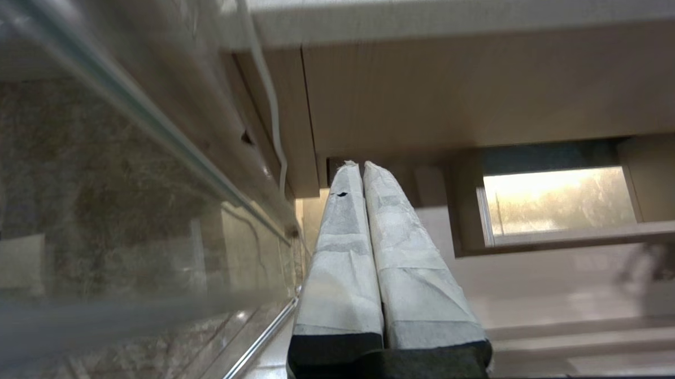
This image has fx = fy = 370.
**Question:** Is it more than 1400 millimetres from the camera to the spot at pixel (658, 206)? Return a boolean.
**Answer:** False

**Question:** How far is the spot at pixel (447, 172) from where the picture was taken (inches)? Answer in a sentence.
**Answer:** Seen from the camera, the spot at pixel (447, 172) lies at a depth of 26.6 inches.

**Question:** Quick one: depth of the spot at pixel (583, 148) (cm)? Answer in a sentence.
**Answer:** The spot at pixel (583, 148) has a depth from the camera of 75.2 centimetres.

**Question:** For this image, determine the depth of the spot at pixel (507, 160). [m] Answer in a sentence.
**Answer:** Along the camera's viewing axis, the spot at pixel (507, 160) is 0.743 metres out.

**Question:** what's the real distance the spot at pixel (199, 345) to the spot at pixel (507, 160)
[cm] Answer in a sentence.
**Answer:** The distance from the spot at pixel (199, 345) to the spot at pixel (507, 160) is 74.3 centimetres.

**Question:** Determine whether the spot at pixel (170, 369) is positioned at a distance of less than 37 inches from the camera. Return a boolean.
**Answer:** True

